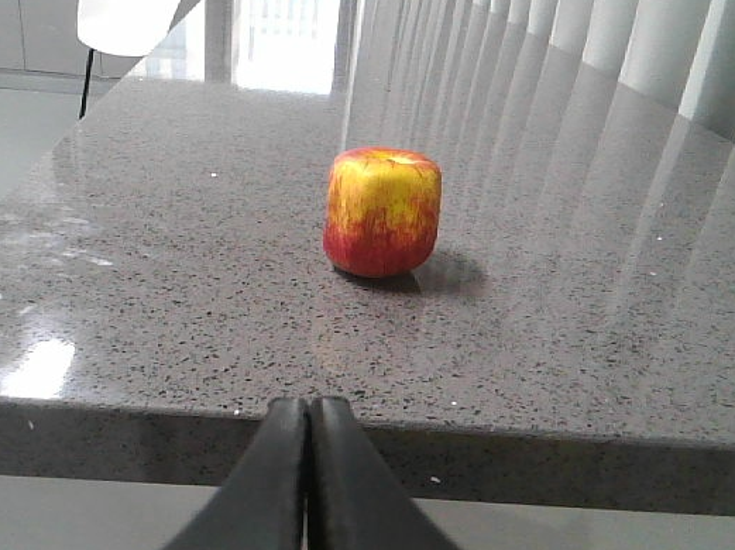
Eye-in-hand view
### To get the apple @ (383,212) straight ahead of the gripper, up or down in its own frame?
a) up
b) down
b)

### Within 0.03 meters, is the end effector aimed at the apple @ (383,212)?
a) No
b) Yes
a)

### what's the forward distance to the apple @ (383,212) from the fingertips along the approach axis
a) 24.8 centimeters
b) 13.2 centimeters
a)

